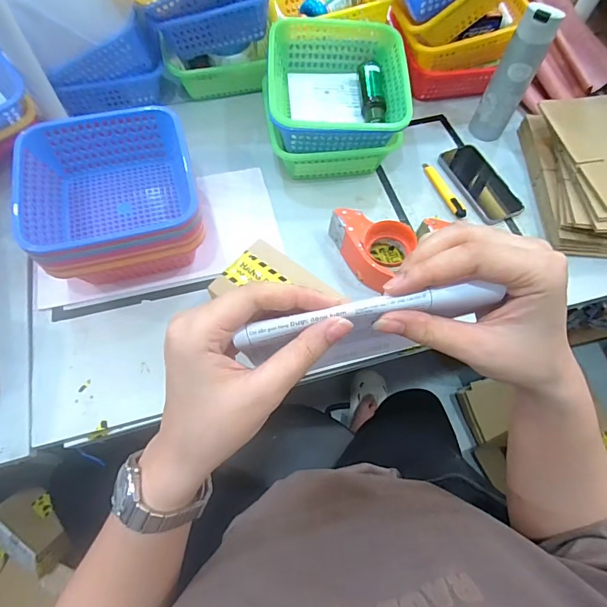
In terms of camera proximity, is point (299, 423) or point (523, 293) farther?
point (299, 423)

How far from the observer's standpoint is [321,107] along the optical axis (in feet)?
2.364

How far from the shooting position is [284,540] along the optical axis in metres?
0.258

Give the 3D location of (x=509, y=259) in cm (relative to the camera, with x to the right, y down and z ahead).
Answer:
(10.0, -2.1, 19.6)

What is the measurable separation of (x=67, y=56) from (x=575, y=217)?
0.861 meters

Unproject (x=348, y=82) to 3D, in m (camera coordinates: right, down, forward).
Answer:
(0.082, -0.401, 0.735)

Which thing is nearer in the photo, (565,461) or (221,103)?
(565,461)

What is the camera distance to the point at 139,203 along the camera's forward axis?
24.25 inches

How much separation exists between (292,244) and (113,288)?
0.284 m

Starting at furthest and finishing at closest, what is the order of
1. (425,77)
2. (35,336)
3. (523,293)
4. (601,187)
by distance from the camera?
(425,77) → (601,187) → (35,336) → (523,293)

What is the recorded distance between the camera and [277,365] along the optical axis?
8.12 inches

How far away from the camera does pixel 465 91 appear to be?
2.724 ft

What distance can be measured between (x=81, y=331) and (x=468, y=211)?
0.650 meters

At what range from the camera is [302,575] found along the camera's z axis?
0.228 m

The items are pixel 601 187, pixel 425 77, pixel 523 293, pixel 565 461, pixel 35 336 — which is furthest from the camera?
pixel 425 77

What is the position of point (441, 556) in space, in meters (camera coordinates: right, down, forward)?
(0.076, 0.138, 0.221)

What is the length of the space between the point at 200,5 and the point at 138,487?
72.6 cm

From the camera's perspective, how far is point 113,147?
2.027ft

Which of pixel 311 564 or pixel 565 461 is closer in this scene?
pixel 311 564

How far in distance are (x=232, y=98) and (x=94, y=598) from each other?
2.704 ft

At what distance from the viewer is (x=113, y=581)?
0.257 meters

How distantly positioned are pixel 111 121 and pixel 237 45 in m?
0.304

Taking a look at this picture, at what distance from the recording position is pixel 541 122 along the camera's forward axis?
0.739 metres
